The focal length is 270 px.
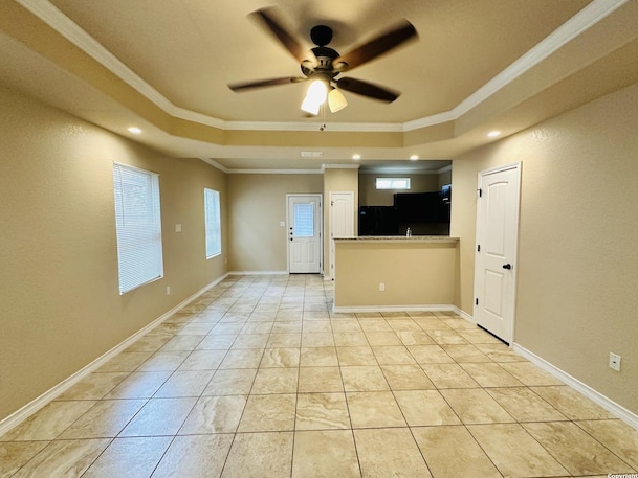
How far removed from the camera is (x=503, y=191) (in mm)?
2966

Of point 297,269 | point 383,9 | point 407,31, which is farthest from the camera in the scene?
point 297,269

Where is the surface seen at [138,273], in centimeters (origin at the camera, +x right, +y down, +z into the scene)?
(-215, 41, 326)

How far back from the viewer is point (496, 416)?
1.90 meters

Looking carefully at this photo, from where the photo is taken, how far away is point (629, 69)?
1.57 m

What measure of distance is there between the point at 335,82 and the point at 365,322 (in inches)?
113

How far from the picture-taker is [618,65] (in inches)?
60.3

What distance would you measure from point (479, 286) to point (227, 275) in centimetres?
527

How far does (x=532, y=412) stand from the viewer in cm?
194

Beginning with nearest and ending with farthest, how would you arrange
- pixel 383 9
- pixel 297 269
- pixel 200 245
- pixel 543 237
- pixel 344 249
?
pixel 383 9 → pixel 543 237 → pixel 344 249 → pixel 200 245 → pixel 297 269

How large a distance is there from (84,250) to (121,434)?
1583 millimetres

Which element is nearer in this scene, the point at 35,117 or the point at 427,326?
the point at 35,117

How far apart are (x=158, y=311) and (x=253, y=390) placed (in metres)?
2.17

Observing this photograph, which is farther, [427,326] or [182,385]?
[427,326]

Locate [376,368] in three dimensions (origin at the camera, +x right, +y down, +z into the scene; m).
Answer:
(0.54, 1.20, 2.52)

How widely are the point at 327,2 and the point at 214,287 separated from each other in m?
5.14

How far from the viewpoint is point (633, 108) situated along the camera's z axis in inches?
69.3

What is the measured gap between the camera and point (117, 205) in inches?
115

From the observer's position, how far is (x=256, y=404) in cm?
205

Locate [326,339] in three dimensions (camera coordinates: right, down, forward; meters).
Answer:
(0.09, 1.16, 3.14)

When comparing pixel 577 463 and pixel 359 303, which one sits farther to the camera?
pixel 359 303

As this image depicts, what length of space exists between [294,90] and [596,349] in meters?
3.28

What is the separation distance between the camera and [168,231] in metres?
3.91
